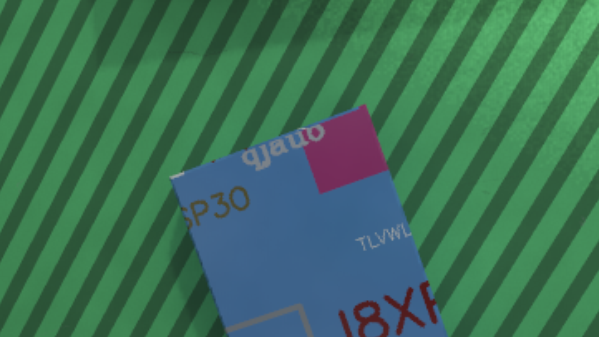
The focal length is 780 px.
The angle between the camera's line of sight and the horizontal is 85°.
